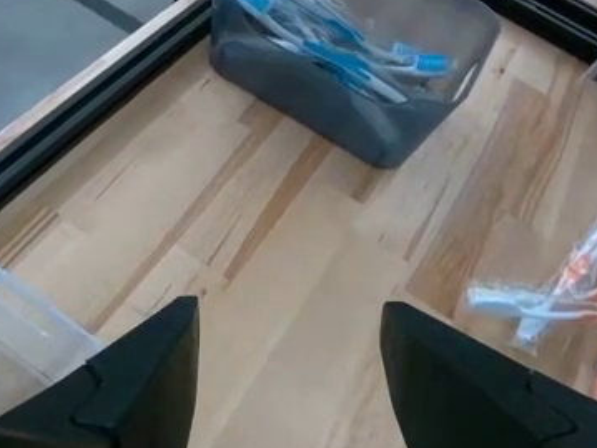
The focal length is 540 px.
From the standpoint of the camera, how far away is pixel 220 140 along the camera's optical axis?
390mm

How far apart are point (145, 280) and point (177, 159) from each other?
9.7 cm

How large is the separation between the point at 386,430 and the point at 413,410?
0.24 meters

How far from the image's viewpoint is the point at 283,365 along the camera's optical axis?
1.025 feet

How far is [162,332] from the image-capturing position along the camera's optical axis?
3.44 inches

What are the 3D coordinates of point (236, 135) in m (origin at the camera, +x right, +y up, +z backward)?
(-0.046, 0.065, -0.398)

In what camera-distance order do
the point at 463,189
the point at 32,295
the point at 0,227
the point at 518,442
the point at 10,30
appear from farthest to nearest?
1. the point at 10,30
2. the point at 463,189
3. the point at 0,227
4. the point at 32,295
5. the point at 518,442

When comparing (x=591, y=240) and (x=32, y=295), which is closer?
(x=32, y=295)

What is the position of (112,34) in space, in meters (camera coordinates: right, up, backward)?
(-0.582, 0.591, -1.642)

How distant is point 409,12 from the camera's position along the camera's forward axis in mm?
475

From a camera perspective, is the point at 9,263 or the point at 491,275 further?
the point at 491,275

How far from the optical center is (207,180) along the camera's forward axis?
368 mm

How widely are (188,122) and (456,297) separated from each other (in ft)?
0.74

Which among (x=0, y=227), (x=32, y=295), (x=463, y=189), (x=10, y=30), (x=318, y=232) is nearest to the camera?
(x=32, y=295)

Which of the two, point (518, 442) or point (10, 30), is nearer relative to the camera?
point (518, 442)

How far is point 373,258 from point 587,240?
0.18 m

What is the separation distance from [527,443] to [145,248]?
29.1 cm

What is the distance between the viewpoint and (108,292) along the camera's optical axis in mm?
304

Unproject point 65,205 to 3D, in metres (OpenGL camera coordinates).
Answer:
(-0.146, 0.012, -0.325)

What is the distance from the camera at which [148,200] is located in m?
0.34

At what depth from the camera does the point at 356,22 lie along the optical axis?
50.3 cm

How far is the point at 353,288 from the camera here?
35.6 centimetres

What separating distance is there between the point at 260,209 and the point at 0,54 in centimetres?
145.7
